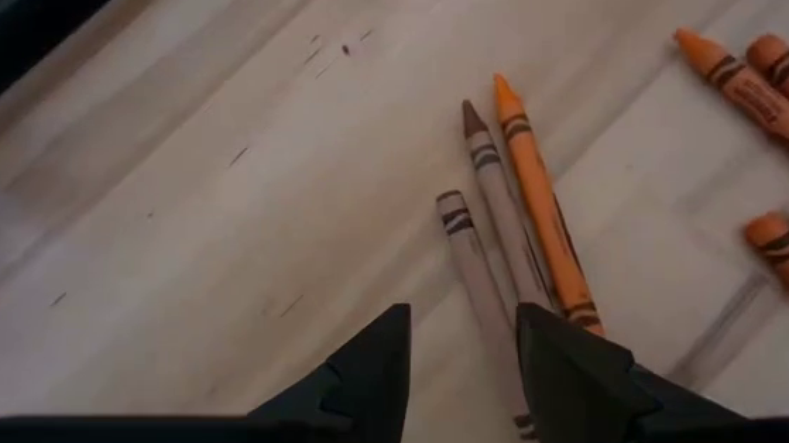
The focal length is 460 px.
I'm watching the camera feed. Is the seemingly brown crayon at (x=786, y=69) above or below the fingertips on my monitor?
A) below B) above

B

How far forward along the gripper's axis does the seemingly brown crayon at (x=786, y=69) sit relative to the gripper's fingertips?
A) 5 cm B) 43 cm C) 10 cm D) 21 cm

A

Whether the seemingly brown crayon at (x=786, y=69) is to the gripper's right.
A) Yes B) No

A

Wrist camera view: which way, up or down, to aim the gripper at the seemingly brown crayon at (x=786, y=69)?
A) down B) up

B

